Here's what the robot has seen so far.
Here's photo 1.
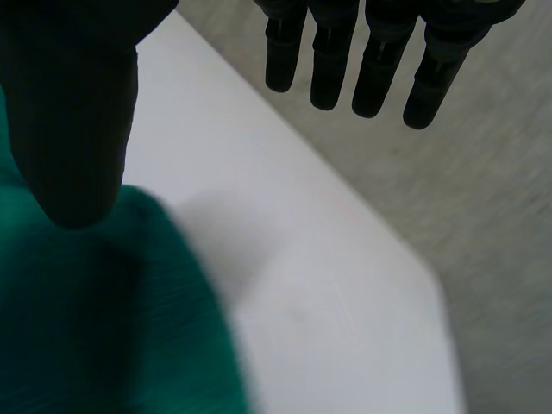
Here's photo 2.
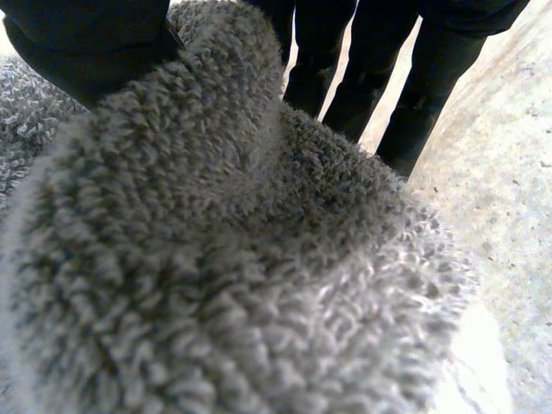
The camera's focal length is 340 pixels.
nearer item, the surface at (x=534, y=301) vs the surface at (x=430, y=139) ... surface at (x=534, y=301)
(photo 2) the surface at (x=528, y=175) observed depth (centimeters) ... 57
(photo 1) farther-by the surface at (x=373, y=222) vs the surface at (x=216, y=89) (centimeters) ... 9
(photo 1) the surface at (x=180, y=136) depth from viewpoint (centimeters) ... 37
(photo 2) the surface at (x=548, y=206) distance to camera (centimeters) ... 55
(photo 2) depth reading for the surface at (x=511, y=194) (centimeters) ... 57
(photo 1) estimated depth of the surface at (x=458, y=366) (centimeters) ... 71
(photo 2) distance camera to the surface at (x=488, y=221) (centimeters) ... 58
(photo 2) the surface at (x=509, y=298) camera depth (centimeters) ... 55
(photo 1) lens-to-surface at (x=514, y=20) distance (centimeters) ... 48
